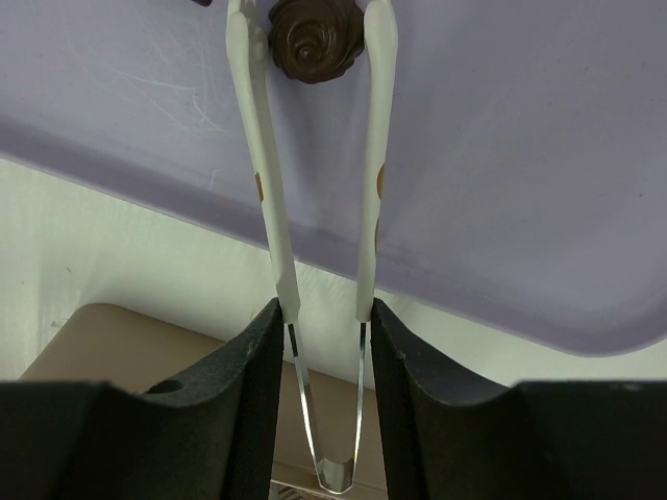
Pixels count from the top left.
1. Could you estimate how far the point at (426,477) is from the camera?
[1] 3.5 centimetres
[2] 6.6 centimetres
2
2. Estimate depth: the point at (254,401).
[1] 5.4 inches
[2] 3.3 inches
2
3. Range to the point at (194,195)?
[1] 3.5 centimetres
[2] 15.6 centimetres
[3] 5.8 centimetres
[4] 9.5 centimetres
2
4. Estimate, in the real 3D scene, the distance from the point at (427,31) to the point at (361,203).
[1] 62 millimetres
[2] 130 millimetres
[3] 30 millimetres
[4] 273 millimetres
1
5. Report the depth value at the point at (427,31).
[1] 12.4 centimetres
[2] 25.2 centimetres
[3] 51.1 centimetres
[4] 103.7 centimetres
1
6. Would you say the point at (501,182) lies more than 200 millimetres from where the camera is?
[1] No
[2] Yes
1
